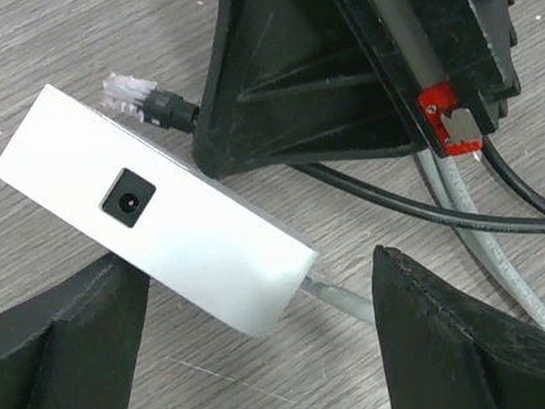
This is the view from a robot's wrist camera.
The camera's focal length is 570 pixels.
Operator: How far apart, point to point, are the spot at pixel (x=114, y=306) and the spot at pixel (x=9, y=383)? In cm, please.
Robot: roughly 4.6 centimeters
Operator: Say whether the spot at pixel (x=109, y=239) is located less than 5.1 centimeters from the camera that shot this.
Robot: no
Operator: Kindly provide the distance between the spot at pixel (x=115, y=292) and the spot at pixel (x=72, y=359). In cm, please.
Robot: roughly 2.6 centimeters
Operator: Which is nearest the camera out of the spot at pixel (x=72, y=359) and the spot at pixel (x=9, y=383)?
Robot: the spot at pixel (x=9, y=383)
Operator: The spot at pixel (x=115, y=292) or the spot at pixel (x=54, y=401): which one is nearer the camera?
Robot: the spot at pixel (x=54, y=401)
Operator: Between the spot at pixel (x=540, y=181) and the spot at pixel (x=114, y=306), which is at greater depth?
Robot: the spot at pixel (x=540, y=181)
Operator: need distance the spot at pixel (x=109, y=239) to the spot at pixel (x=54, y=401)
In cm, please.
Robot: roughly 4.8 centimeters
